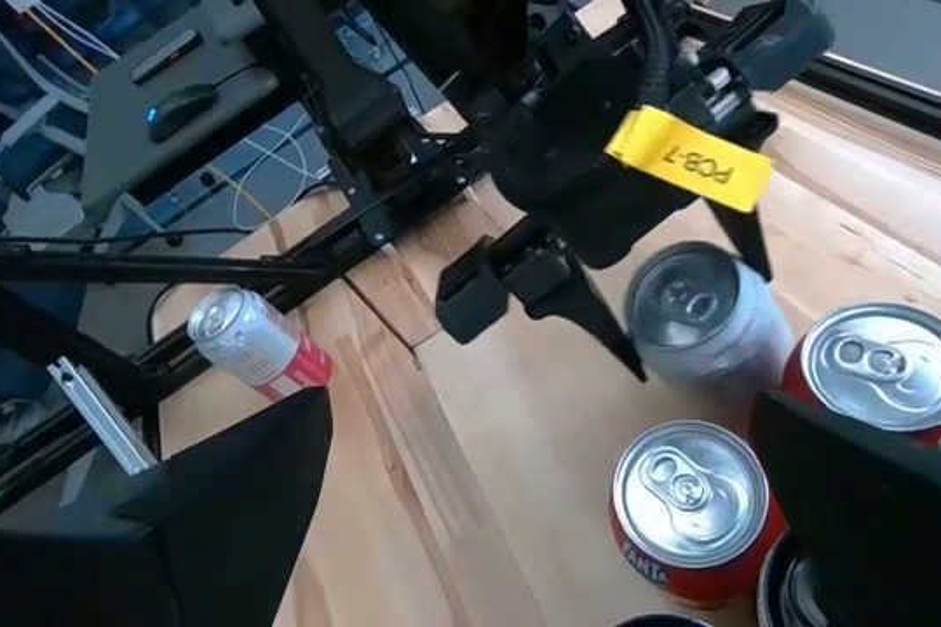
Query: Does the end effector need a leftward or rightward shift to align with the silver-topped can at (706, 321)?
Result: right
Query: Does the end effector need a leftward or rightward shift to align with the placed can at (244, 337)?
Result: left
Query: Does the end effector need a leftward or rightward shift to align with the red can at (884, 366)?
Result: right
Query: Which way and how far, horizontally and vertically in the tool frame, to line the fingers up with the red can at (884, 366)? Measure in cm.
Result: 12.8 right; 3.4 down
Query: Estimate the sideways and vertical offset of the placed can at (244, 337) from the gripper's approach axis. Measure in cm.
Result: 21.9 left; 12.1 down
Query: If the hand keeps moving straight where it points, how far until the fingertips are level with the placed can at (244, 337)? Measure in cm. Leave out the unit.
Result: 32.1
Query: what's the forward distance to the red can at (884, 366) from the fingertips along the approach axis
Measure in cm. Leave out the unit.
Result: 8.9
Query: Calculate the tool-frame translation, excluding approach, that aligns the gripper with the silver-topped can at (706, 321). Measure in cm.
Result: 7.8 right; 3.4 down
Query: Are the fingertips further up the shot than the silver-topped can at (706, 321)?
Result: no
